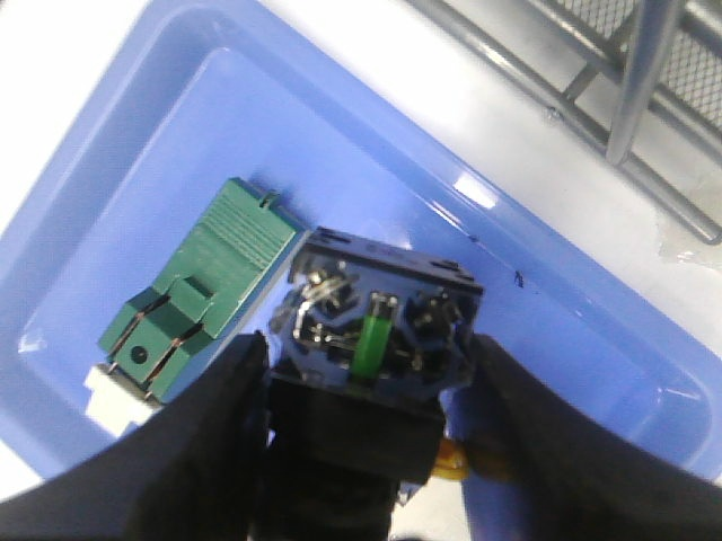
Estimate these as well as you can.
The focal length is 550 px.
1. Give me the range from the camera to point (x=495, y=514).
0.094 meters
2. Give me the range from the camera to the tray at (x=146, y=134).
0.295 meters
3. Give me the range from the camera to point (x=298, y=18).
0.288 meters
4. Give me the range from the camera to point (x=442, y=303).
0.105 meters
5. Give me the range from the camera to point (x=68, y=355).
0.314 meters
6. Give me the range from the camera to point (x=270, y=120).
0.290 meters
